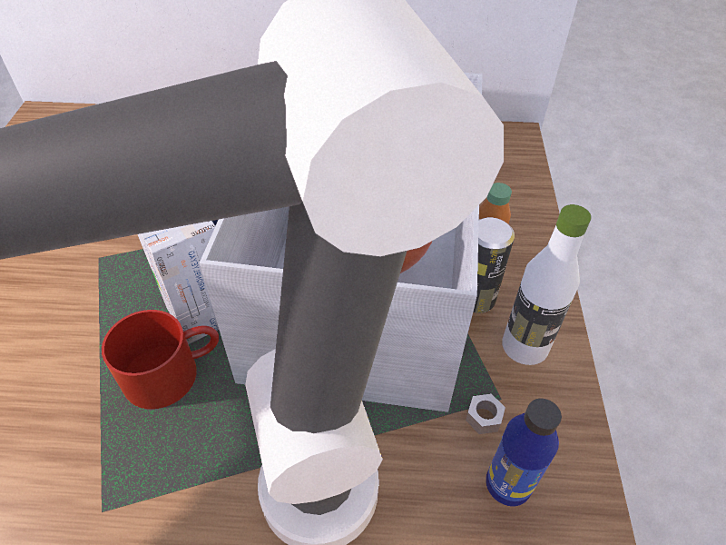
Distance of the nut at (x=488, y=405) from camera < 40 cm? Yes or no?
no
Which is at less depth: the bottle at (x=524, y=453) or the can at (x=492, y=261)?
bottle
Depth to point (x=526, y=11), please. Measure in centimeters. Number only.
94
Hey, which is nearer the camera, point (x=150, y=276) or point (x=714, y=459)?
point (x=150, y=276)
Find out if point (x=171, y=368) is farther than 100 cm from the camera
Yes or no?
no
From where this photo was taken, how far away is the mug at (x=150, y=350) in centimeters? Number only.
75
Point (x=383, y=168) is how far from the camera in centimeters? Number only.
25
